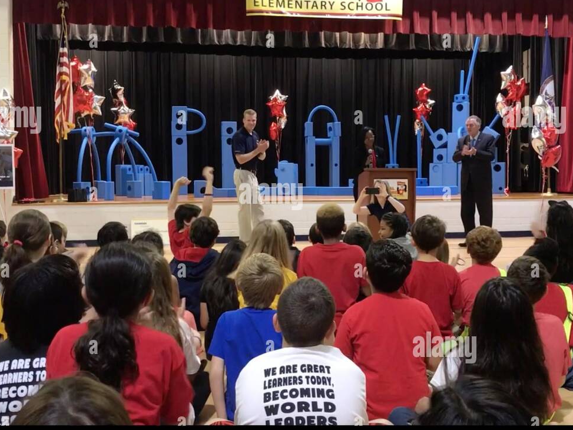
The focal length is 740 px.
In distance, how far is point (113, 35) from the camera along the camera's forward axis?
9.74 meters

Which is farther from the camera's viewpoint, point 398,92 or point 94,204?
point 398,92

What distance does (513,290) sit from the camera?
2.11m

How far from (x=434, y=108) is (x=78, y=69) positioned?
626 centimetres

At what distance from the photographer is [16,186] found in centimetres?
833

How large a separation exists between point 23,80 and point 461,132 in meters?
5.80

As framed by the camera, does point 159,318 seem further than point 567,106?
No

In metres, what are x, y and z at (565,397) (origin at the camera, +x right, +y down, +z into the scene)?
(1.31, 0.86, 3.50)

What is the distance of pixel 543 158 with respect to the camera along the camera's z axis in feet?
31.7

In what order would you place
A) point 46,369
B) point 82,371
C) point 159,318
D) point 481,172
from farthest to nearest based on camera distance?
point 481,172
point 159,318
point 46,369
point 82,371

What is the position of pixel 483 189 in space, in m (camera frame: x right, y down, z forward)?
(2.10, -0.27, 7.94)

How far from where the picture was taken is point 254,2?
8.49m

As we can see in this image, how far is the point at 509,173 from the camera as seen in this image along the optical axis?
11.8m

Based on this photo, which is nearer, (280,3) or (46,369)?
(46,369)

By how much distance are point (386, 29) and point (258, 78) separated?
11.4ft

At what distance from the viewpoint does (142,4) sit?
8499 millimetres

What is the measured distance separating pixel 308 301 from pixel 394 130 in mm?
10778

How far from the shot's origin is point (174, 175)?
10288 mm

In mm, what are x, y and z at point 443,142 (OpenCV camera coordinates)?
(2289, -1054, 10851)

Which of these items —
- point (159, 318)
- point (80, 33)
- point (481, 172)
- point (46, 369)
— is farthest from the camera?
point (80, 33)

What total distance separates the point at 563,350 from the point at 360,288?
1239mm

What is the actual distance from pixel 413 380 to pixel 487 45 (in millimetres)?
9426

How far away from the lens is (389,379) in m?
2.42
